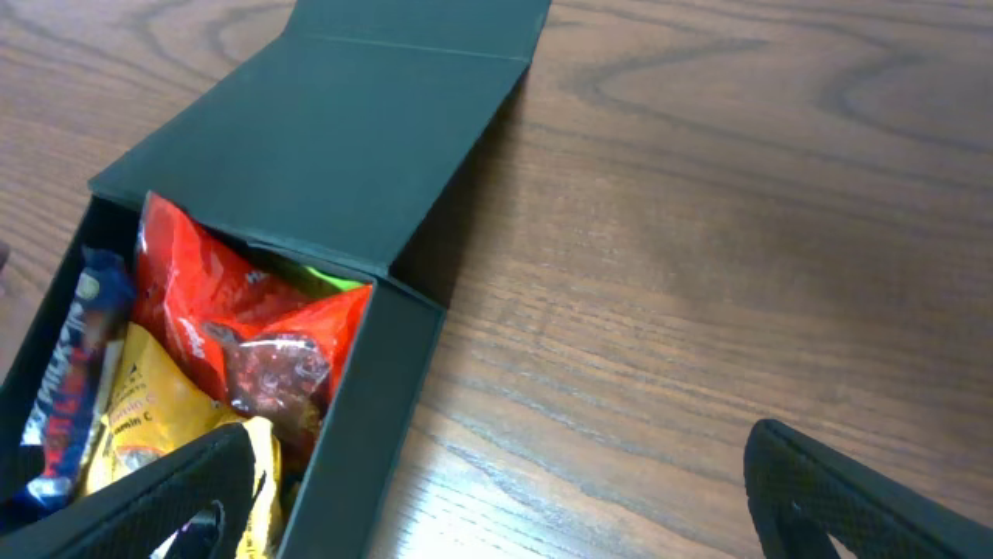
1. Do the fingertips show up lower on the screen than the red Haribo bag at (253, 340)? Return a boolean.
true
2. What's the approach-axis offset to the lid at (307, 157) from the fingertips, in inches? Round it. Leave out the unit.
8
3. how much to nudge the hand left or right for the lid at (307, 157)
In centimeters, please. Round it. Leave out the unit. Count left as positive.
10
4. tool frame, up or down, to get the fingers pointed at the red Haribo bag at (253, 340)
down
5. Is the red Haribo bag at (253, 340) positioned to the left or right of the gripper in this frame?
left
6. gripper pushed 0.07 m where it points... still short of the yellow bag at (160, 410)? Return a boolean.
true
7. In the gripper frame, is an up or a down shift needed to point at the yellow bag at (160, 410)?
down
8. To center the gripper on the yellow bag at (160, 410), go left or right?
left
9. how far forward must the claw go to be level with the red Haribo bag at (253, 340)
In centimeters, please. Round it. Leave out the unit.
13
